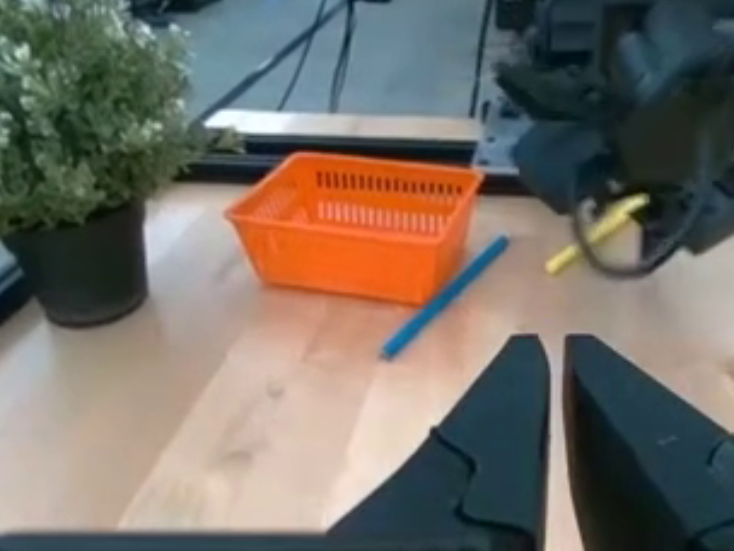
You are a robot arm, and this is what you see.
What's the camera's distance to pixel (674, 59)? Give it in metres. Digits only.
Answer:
0.35
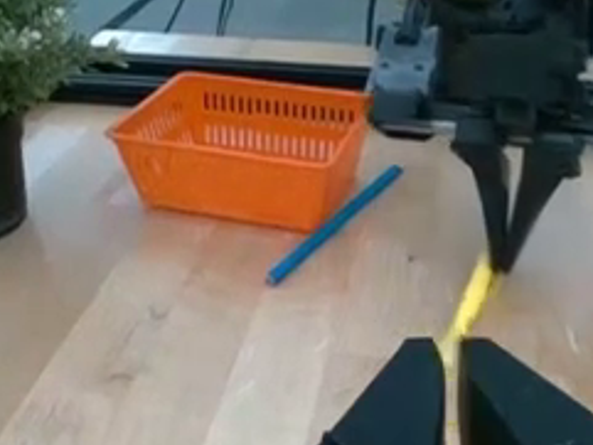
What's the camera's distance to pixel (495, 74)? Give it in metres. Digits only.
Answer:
0.41
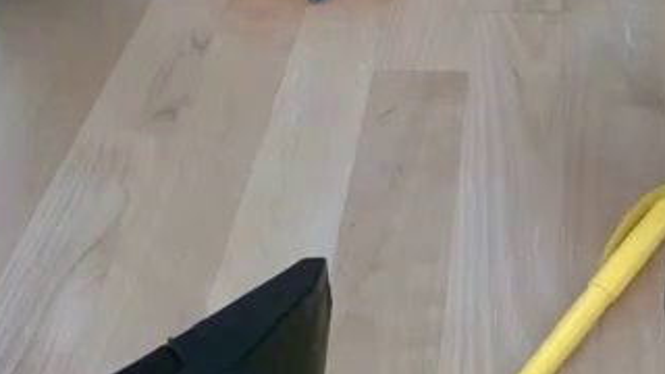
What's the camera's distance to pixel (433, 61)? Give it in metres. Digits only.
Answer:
0.34
